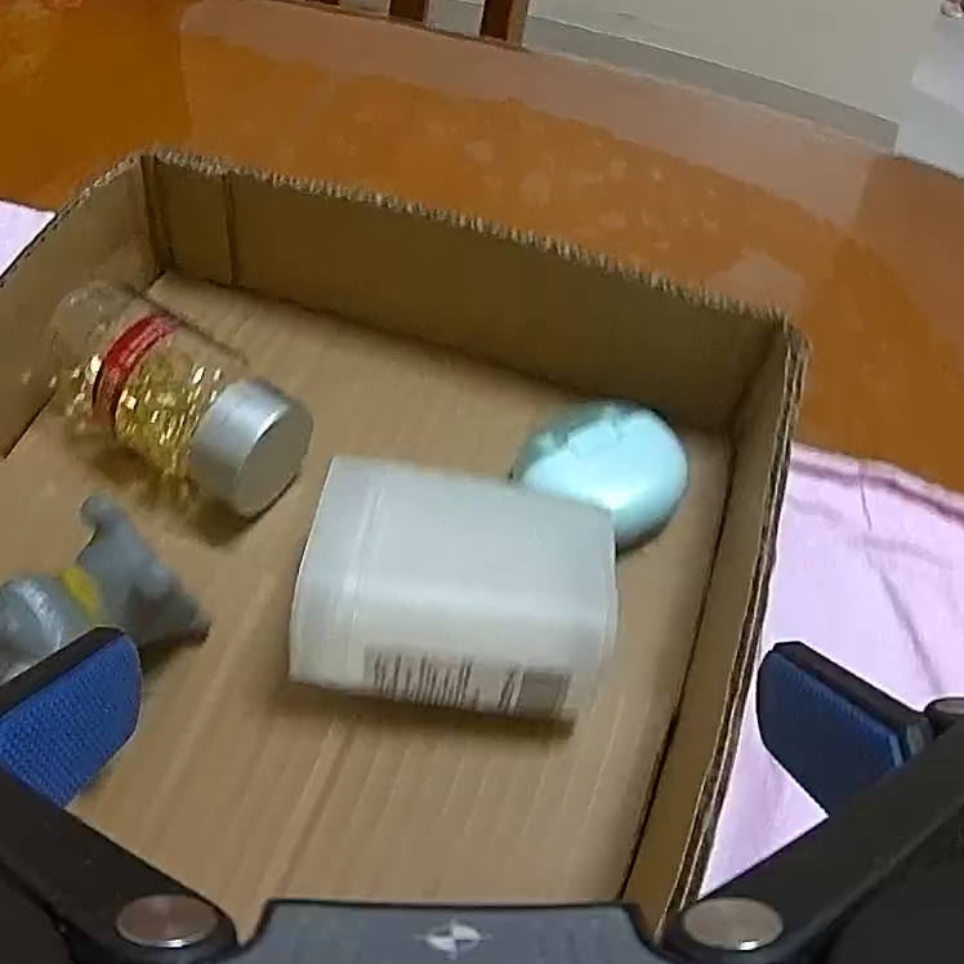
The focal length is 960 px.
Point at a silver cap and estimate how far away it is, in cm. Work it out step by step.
Location: (251, 441)
Edges: (215, 497), (285, 394)
Apparent size = √((285 - 215)² + (497 - 394)²) = 125 px
Physical size ≈ 3.8 cm
Distance from the camera = focal length × physical size / apparent size = 960 × 3.8 / 125 = 29.2 cm
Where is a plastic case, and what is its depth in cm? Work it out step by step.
Location: (437, 587)
Edges: (302, 564), (617, 618)
Apparent size = √((617 - 302)² + (618 - 564)²) = 320 px
Physical size ≈ 8.1 cm
Distance from the camera = focal length × physical size / apparent size = 960 × 8.1 / 320 = 24.3 cm
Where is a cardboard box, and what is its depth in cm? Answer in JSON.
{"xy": [423, 337], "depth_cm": 36.0}
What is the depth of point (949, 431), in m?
0.373
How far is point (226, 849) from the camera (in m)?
0.235
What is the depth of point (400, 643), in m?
0.237
